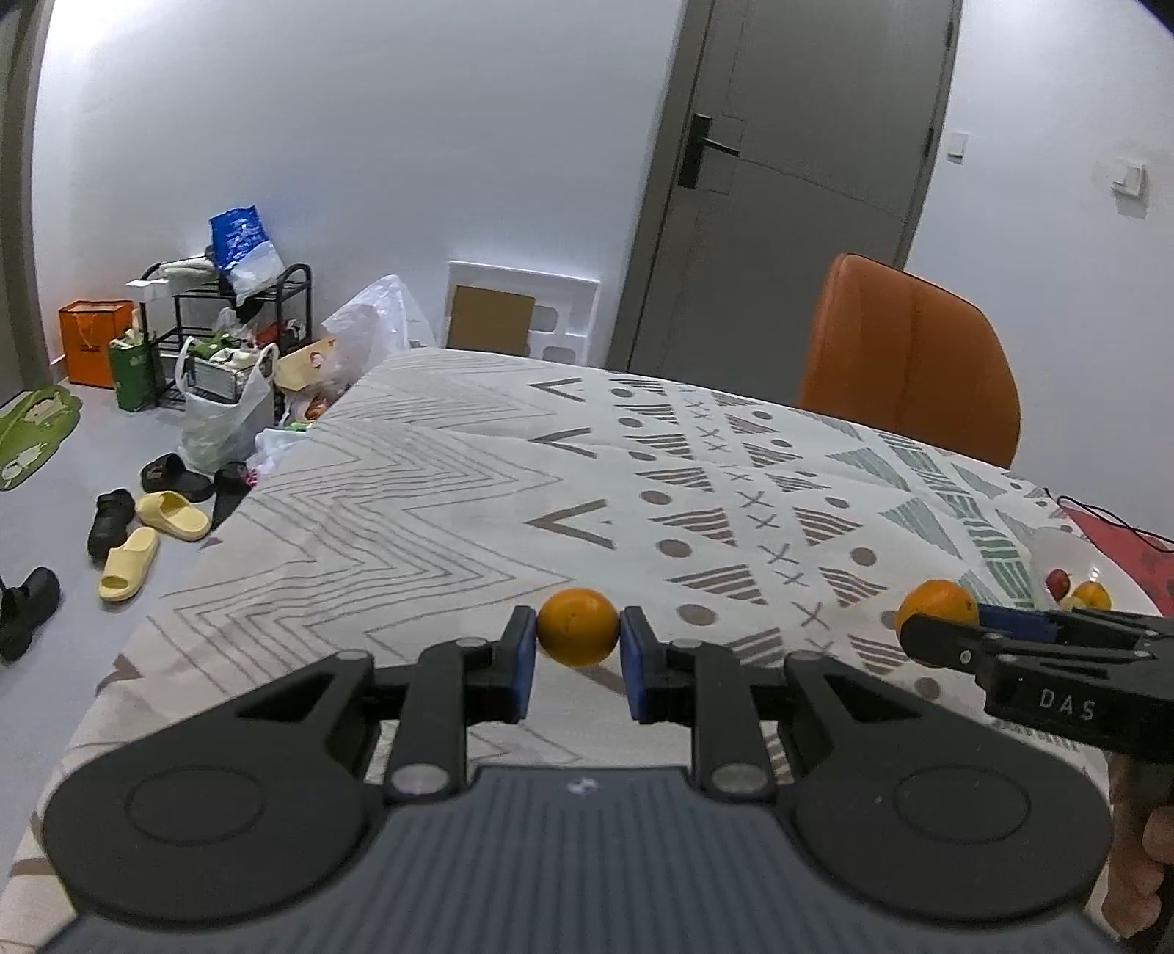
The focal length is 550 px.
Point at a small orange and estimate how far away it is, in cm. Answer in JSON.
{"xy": [577, 621], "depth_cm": 13.7}
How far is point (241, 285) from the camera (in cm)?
129.0
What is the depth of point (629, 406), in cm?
40.8
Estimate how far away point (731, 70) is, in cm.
116.2
